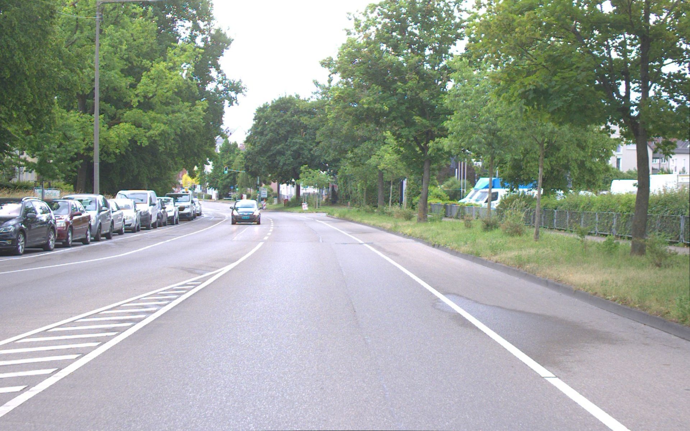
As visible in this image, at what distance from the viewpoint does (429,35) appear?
55.0 metres

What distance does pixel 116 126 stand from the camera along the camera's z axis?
73.5 m

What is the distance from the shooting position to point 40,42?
40928 mm

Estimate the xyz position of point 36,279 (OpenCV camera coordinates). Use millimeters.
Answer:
(-5602, 1237, 22504)

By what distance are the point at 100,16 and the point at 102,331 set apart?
6575cm

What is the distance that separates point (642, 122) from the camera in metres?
24.4

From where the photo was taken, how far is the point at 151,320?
15.1 meters

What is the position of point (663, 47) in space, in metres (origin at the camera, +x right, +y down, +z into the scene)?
(6.47, -3.27, 24.83)

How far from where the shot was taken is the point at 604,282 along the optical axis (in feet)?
62.6

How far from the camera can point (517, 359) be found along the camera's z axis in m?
11.9

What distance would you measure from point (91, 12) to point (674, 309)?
64852 mm

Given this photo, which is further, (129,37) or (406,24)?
(129,37)

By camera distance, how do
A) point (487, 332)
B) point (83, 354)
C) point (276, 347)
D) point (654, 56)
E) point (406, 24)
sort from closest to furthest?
1. point (83, 354)
2. point (276, 347)
3. point (487, 332)
4. point (654, 56)
5. point (406, 24)

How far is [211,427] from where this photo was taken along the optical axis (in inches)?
330

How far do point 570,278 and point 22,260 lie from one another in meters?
13.6

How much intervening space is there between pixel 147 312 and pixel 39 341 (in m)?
3.04

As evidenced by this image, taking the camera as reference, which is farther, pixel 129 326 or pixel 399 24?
pixel 399 24

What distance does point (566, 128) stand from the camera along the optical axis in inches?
1023

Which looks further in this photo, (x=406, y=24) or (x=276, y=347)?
(x=406, y=24)

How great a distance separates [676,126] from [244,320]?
11.4 metres

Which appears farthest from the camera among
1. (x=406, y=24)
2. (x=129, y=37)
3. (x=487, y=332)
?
(x=129, y=37)

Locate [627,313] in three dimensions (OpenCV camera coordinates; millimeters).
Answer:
(3696, 1324, 16001)

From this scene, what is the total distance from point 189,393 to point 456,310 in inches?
299
